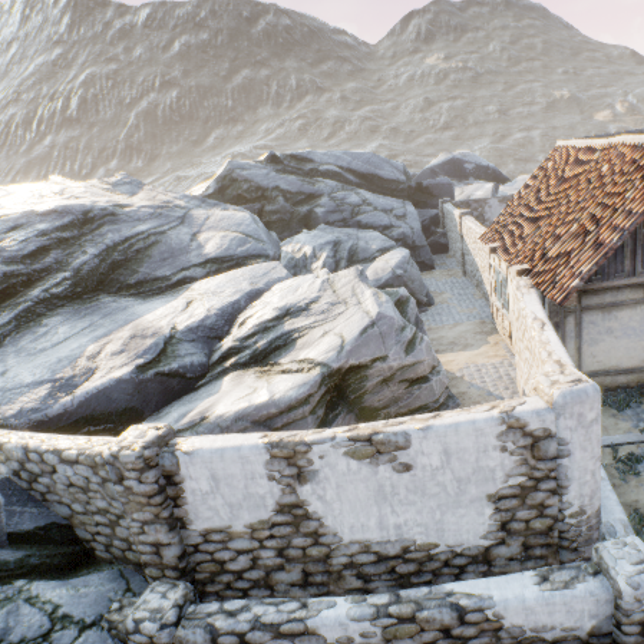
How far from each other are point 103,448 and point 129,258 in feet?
36.2

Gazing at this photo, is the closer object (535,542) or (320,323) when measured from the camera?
(535,542)

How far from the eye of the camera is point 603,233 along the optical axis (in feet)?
30.4

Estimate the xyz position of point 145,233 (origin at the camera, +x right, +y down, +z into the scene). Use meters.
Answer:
(-6.41, -3.36, 17.69)

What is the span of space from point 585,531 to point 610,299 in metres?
5.76

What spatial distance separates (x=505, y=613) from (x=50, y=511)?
280 inches

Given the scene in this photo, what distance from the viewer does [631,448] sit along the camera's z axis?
9034mm

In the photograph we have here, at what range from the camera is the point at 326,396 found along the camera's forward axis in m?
9.68

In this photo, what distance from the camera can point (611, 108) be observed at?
6767 cm

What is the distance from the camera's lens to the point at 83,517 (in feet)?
25.9

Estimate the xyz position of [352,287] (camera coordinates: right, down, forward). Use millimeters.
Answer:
(858, -957, 12270)

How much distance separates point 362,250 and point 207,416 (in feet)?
41.4

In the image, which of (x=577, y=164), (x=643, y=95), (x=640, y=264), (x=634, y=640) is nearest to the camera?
(x=634, y=640)

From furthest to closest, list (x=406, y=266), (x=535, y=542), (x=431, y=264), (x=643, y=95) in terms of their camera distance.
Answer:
(x=643, y=95) → (x=431, y=264) → (x=406, y=266) → (x=535, y=542)

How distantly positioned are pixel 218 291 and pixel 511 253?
29.4 feet

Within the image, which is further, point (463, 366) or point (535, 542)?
point (463, 366)

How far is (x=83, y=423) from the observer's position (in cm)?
1045

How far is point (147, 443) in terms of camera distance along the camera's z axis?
6.66m

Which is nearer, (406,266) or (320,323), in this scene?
(320,323)

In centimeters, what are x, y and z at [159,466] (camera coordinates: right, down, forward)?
(-216, 195, 674)

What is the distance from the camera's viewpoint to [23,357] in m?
12.1

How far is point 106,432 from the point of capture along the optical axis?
35.2 feet

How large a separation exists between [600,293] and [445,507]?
664 centimetres
